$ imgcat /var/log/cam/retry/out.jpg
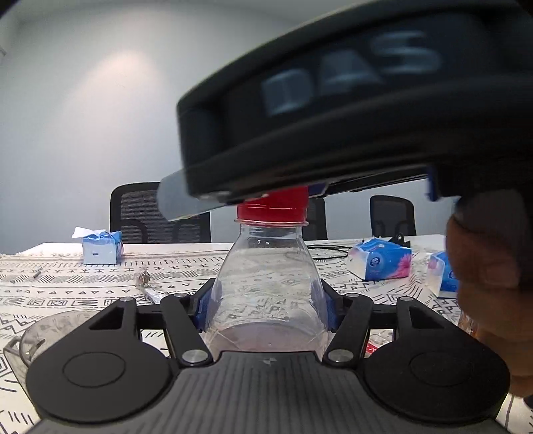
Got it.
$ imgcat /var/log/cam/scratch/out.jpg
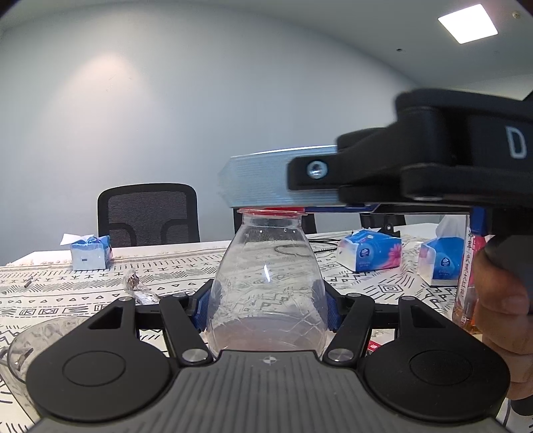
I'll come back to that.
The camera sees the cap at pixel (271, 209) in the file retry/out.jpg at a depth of 3.9 inches.
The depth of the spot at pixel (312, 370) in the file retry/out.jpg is 2.2 inches.
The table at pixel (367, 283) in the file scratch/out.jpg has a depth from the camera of 17.5 inches.
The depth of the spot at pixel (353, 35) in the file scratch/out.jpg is 77.1 inches.
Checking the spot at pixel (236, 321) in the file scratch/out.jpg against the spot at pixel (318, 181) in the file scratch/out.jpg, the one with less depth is the spot at pixel (318, 181) in the file scratch/out.jpg.
